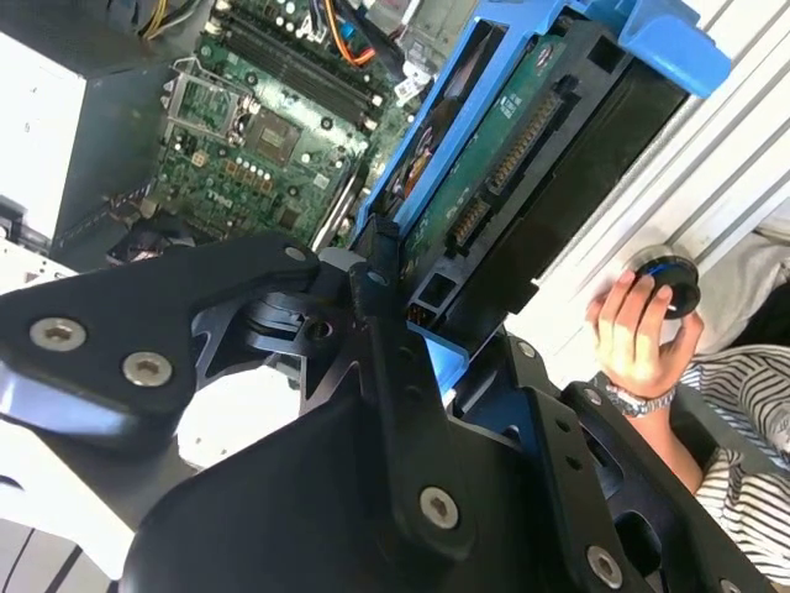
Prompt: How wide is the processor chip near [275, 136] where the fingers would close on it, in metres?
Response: 0.041 metres or so.

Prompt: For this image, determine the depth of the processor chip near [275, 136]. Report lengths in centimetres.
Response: About 45.6 centimetres.

